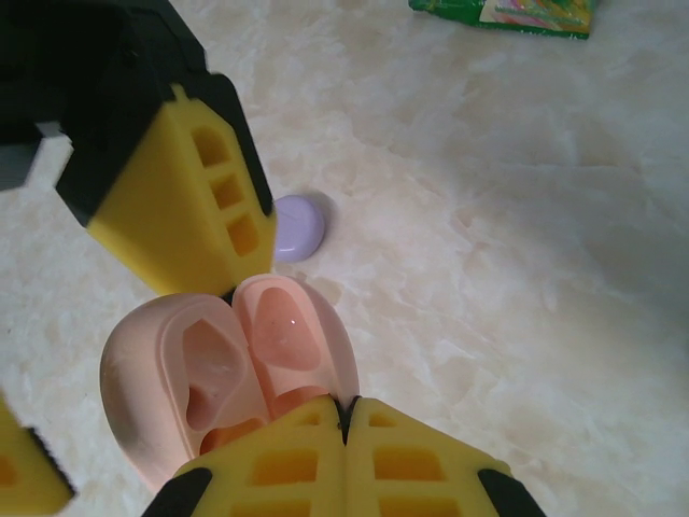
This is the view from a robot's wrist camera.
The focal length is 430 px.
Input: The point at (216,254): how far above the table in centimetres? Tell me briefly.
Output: It's 16.7 cm up.
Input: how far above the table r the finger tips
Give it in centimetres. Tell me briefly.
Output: The drop is 15.6 cm.
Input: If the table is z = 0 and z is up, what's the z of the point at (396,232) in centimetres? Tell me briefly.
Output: It's 0.0 cm up.
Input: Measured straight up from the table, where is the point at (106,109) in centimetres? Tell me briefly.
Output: Its height is 19.1 cm.
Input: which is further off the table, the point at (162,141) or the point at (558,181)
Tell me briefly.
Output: It's the point at (162,141).
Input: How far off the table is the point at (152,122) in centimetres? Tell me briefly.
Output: Its height is 18.9 cm.
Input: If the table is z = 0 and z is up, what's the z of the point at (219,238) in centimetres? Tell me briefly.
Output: Its height is 17.0 cm.
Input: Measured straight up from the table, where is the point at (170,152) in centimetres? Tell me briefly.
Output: Its height is 18.4 cm.
